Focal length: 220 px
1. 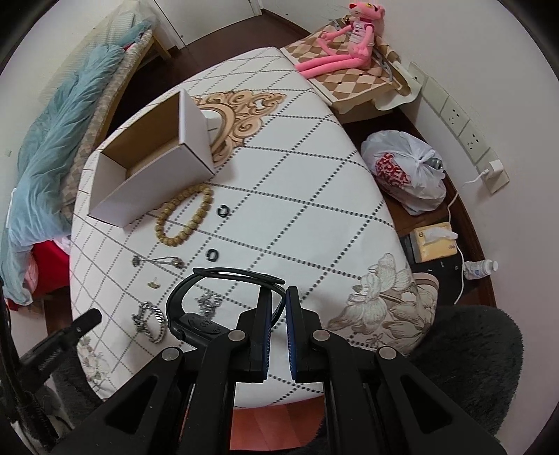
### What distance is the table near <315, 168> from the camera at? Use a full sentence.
Relative to the camera, the table near <315, 168> sits at a depth of 0.220 metres.

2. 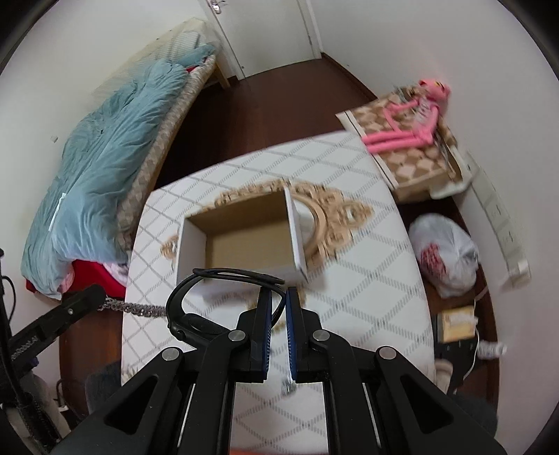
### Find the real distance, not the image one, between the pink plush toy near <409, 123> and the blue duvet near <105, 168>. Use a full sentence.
The 3D distance between the pink plush toy near <409, 123> and the blue duvet near <105, 168> comes to 1.106 metres.

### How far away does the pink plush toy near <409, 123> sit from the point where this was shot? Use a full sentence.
The pink plush toy near <409, 123> is at a depth of 0.648 metres.

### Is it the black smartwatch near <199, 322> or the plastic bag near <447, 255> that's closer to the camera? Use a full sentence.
Comparing how far the black smartwatch near <199, 322> and the plastic bag near <447, 255> are from the camera, the nearer is the black smartwatch.

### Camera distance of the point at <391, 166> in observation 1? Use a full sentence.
The depth at the point at <391, 166> in observation 1 is 0.462 metres.

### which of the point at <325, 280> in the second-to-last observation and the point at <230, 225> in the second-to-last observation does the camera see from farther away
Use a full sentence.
Of the point at <325, 280> in the second-to-last observation and the point at <230, 225> in the second-to-last observation, the more remote from the camera is the point at <230, 225> in the second-to-last observation.

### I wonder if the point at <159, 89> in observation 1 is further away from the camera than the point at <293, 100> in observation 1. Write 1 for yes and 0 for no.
1

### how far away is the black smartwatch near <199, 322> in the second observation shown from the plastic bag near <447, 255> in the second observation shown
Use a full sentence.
From the plastic bag near <447, 255> in the second observation shown to the black smartwatch near <199, 322> in the second observation shown it is 0.635 metres.

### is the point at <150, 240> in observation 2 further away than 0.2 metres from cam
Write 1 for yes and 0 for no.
1

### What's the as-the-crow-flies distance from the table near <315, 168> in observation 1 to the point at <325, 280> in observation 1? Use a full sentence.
Measured in 3D, the distance from the table near <315, 168> in observation 1 to the point at <325, 280> in observation 1 is 0.116 metres.

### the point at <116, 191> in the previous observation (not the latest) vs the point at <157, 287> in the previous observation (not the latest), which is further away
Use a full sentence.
Between the point at <116, 191> in the previous observation (not the latest) and the point at <157, 287> in the previous observation (not the latest), the one lying at greater depth is the point at <157, 287> in the previous observation (not the latest).

